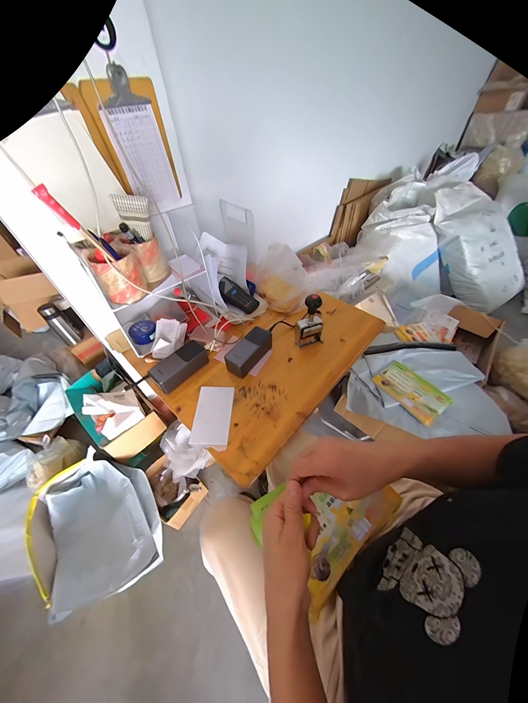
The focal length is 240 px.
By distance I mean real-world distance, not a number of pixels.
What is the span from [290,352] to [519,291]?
1.506 meters

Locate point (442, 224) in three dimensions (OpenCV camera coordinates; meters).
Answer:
(0.938, -0.671, 1.258)

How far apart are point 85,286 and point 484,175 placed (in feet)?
8.283

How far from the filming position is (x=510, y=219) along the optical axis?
137.4 cm

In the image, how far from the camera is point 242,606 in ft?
1.138

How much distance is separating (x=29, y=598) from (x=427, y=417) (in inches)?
50.98

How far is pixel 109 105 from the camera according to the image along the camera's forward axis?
0.461 meters

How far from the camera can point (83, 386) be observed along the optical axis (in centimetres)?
94.9

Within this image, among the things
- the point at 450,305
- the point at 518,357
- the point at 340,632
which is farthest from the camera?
the point at 450,305

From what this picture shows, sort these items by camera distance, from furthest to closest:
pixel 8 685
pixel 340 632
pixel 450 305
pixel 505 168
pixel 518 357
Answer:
pixel 505 168, pixel 450 305, pixel 518 357, pixel 8 685, pixel 340 632

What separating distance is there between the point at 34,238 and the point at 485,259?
69.75 inches

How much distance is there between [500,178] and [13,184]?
265.6cm

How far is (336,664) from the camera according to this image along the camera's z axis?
307 millimetres

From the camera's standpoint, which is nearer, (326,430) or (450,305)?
(326,430)

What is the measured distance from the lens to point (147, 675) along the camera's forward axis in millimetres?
611

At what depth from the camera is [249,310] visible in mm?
680

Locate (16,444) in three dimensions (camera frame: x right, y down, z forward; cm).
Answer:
(-96.9, 36.3, 93.3)

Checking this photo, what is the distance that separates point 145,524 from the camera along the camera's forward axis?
27.04 inches

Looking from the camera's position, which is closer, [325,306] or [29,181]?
[29,181]

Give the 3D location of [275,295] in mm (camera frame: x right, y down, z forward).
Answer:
(36, -169, 725)

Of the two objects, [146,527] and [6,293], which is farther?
[6,293]

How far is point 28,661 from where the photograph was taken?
625mm

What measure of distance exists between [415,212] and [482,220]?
0.329 meters
